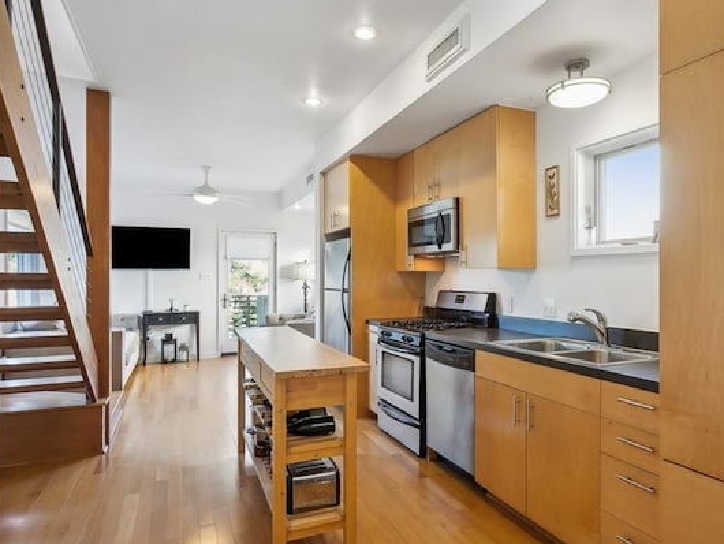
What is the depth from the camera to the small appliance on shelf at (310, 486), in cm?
230.7
